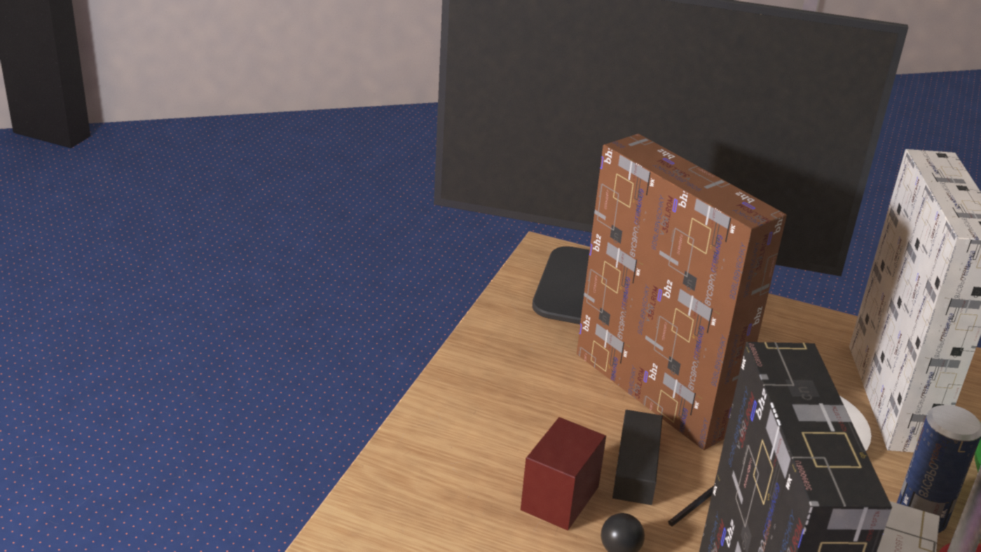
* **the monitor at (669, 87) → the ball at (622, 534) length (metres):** 0.53
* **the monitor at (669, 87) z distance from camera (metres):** 1.36
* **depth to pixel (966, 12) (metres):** 3.84
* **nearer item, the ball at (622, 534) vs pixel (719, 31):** ball at (622, 534)
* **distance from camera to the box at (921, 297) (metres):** 1.23
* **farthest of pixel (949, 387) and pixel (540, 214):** pixel (540, 214)
